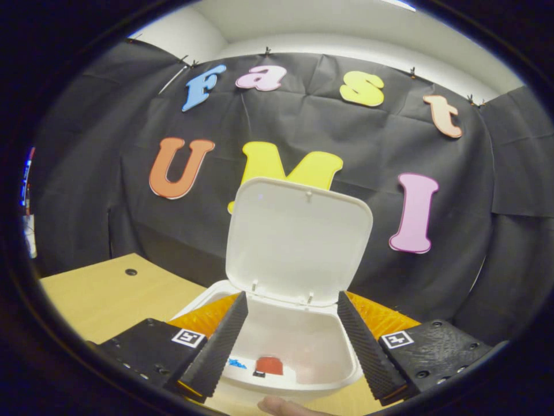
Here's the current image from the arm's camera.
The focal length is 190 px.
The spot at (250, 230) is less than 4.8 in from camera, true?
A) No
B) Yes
A) No
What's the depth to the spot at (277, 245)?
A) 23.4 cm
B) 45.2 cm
A) 23.4 cm
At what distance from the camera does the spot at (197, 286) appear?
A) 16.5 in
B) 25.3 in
B) 25.3 in
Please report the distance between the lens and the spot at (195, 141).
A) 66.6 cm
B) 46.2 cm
A) 66.6 cm
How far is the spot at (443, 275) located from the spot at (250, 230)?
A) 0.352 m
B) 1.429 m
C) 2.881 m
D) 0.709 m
D) 0.709 m
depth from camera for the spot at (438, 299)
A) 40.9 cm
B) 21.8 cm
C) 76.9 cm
A) 40.9 cm
